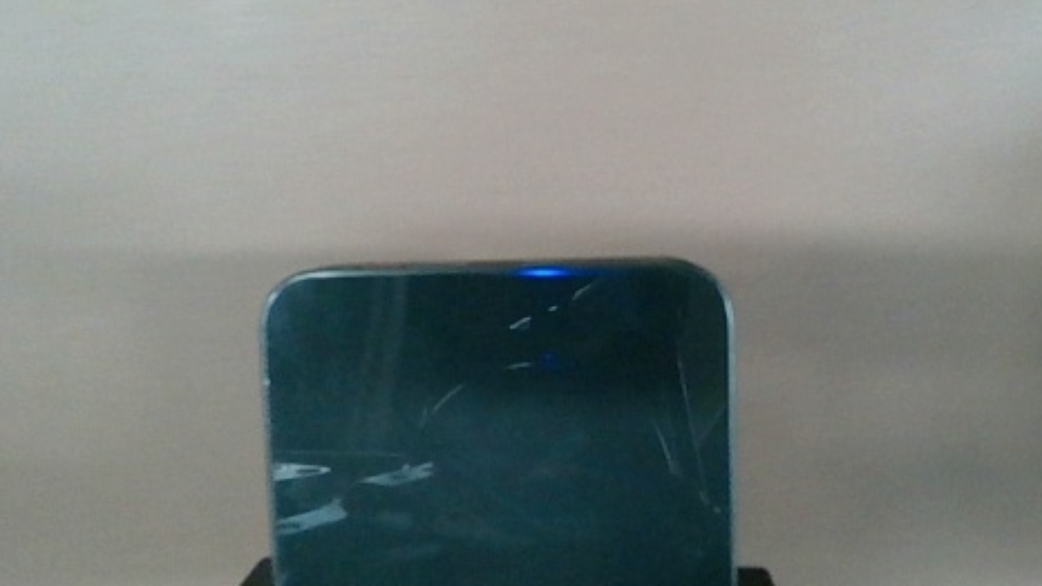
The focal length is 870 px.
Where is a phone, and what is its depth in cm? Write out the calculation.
Location: (499, 437)
Opposite edges: (275, 525), (731, 516)
Size in pixels = √((731 − 275)² + (525 − 516)²) = 456 px
Physical size ≈ 7.5 cm
Distance = focal length × physical size ÷ size in pixels = 870 × 7.5 ÷ 456 = 14.3 cm
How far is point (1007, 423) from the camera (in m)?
0.240
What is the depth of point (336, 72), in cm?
21.0
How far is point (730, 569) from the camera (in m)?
0.141
